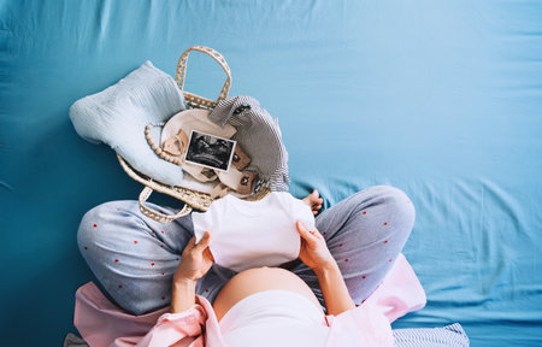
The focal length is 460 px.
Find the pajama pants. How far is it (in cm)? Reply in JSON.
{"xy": [159, 248], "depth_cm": 102.0}
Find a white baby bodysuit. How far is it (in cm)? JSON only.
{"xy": [253, 230], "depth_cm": 97.5}
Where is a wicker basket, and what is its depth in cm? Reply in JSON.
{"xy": [180, 190], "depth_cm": 113.4}
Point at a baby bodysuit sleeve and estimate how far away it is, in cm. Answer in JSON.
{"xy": [301, 212], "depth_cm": 98.1}
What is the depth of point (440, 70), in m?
1.29
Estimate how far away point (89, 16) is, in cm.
121.2
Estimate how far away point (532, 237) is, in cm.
121.1
